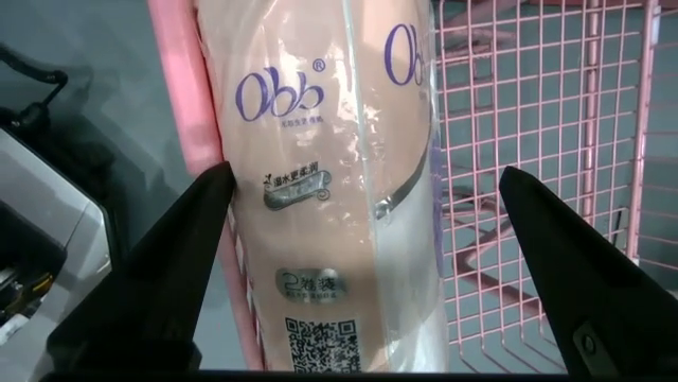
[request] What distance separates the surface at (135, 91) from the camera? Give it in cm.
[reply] Maybe 74.0 cm.
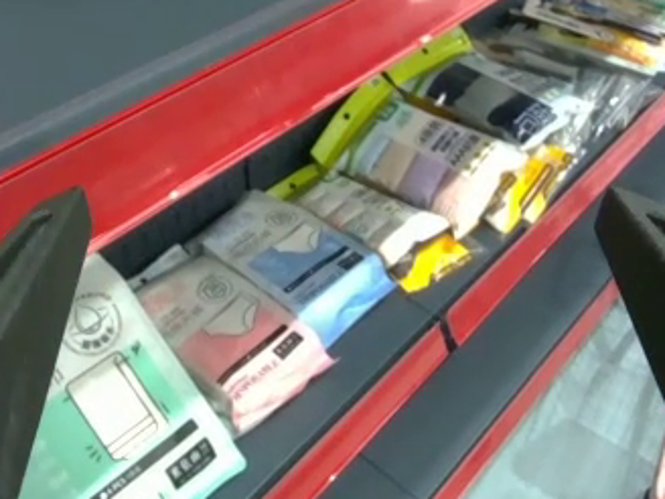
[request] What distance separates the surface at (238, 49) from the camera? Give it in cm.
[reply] Maybe 27.6 cm.
